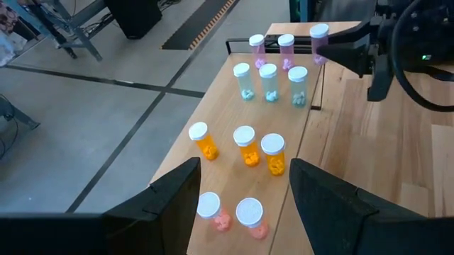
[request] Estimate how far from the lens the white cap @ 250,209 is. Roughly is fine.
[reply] The distance between the lens and the white cap @ 250,209 is 22 centimetres.
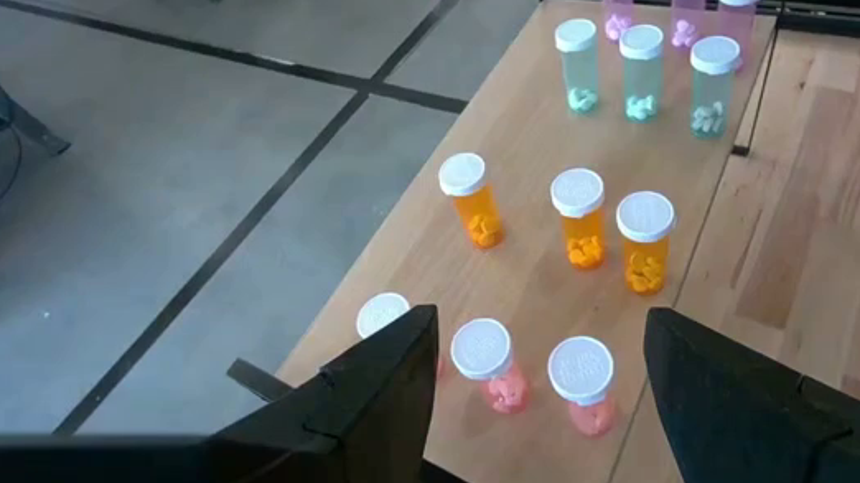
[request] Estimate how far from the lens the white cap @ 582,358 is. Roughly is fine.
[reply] The distance between the lens and the white cap @ 582,358 is 22 centimetres.
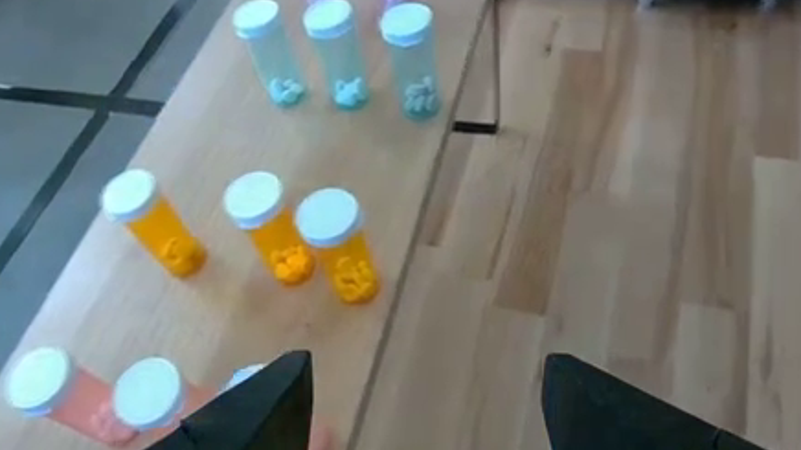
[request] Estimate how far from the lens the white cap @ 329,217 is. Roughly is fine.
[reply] The distance between the lens and the white cap @ 329,217 is 25 centimetres.
